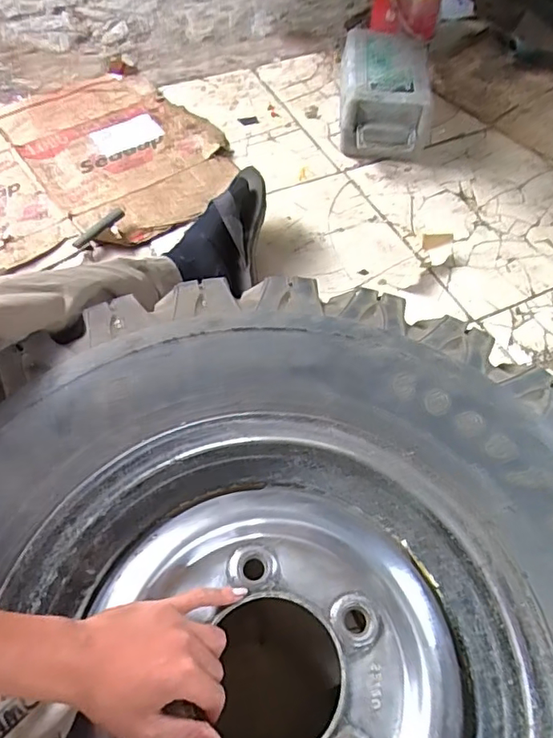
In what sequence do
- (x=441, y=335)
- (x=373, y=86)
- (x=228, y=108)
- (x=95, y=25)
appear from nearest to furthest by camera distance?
(x=441, y=335), (x=373, y=86), (x=228, y=108), (x=95, y=25)

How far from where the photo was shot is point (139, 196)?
0.92 m

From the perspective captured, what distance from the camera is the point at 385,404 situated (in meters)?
0.52

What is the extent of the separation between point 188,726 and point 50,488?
0.718ft

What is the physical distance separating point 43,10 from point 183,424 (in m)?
1.11

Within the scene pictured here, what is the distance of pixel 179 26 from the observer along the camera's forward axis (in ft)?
3.69

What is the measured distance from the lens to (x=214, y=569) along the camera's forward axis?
1.565ft

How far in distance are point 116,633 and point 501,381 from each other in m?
0.41

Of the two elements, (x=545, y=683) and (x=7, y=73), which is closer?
(x=545, y=683)

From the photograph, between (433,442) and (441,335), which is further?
(441,335)

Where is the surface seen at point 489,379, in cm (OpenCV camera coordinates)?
(20.5, 1.0, 52.0)

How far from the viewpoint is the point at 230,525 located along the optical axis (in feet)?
1.60

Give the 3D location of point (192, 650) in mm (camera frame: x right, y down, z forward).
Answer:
(-62, 210, 402)

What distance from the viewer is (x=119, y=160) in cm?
96.5

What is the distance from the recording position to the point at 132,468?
50.2 centimetres

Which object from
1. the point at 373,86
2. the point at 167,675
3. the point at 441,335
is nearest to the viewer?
the point at 167,675

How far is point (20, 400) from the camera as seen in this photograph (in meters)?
0.49

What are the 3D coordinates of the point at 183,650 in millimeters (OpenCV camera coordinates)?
(-68, 206, 395)

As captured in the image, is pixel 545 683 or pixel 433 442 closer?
pixel 545 683

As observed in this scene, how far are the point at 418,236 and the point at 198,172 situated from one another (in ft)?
1.31

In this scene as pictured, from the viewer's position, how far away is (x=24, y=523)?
1.490 ft

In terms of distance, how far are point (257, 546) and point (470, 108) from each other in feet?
3.09

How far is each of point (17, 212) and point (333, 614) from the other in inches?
31.42
